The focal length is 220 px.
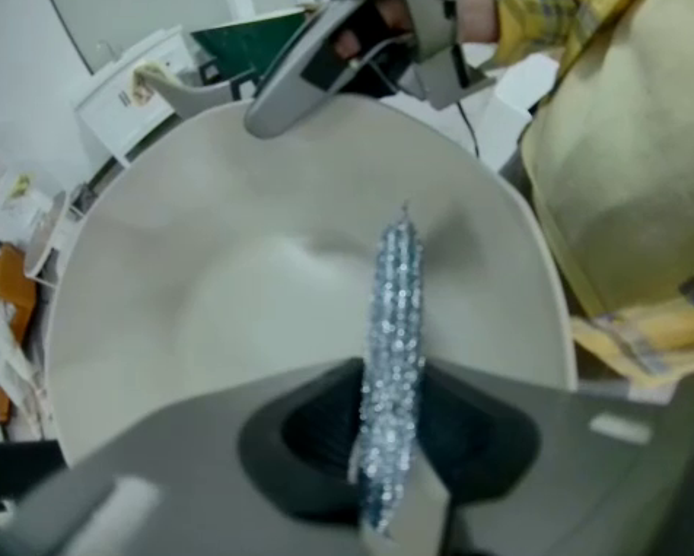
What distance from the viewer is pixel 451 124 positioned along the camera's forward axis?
1.251 meters

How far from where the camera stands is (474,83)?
111 mm

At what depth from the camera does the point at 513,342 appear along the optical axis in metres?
0.093

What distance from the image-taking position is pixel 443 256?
0.130 meters

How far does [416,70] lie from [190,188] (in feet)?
0.627

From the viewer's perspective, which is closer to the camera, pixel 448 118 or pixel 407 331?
pixel 407 331

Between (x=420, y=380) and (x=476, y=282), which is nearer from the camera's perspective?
(x=420, y=380)

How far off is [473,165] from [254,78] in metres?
0.967

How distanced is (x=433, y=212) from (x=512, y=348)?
91 mm

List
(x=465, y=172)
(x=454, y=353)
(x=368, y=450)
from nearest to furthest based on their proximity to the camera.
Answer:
(x=368, y=450) → (x=465, y=172) → (x=454, y=353)

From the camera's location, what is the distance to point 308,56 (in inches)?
3.23

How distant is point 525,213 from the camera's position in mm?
80

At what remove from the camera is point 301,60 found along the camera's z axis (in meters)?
0.084

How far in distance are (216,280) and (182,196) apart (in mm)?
78

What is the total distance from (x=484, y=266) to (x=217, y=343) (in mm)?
210

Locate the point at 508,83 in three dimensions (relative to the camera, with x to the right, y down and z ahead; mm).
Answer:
(759, -943, 639)

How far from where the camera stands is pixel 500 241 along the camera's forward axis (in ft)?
0.317

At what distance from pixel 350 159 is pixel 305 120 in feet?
0.144

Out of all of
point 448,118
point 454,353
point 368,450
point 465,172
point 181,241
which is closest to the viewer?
point 368,450

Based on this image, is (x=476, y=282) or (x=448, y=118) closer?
(x=476, y=282)

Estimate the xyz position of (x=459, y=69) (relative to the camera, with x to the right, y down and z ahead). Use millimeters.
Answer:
(77, -152, 103)

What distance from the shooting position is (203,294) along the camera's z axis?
188 millimetres

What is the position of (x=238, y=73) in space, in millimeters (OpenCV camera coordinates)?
(-1174, -1948, 1562)
